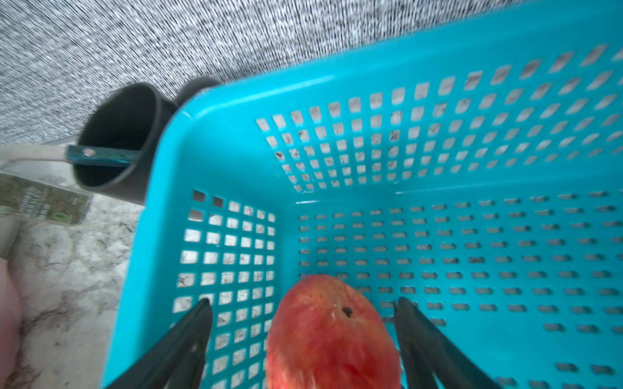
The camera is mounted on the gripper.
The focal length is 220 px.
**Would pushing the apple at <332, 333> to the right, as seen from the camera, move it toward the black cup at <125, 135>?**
No

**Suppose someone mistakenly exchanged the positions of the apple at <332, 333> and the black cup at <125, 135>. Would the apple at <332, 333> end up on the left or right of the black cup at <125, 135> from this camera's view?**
Left

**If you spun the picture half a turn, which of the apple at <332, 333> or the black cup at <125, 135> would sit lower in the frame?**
The black cup

